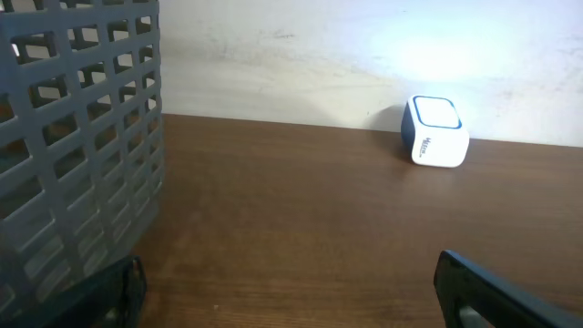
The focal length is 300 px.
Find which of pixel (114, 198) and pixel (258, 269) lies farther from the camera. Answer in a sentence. Of pixel (114, 198) and pixel (258, 269), the one farther from the camera is pixel (258, 269).
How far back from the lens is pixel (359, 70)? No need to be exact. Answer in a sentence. The estimated depth of pixel (359, 70) from the camera is 58 centimetres.
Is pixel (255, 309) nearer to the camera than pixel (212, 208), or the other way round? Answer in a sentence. Comparing how far pixel (212, 208) and pixel (255, 309) are from the camera, the nearer is pixel (255, 309).
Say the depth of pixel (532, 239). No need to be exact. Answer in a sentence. The range from the camera to pixel (532, 239) is 37 centimetres.
